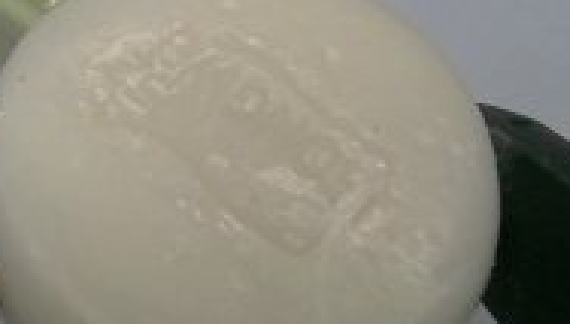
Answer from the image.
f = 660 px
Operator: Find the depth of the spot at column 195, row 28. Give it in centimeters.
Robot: About 7.6 cm.
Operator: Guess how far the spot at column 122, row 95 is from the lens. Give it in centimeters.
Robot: Roughly 7.2 cm.
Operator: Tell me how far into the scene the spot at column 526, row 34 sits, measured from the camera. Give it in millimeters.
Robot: 198 mm or so.
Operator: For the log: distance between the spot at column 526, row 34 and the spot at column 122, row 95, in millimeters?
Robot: 154 mm or so.
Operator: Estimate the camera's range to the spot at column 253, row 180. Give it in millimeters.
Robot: The depth is 71 mm.
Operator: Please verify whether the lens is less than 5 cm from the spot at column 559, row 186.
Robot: Nope
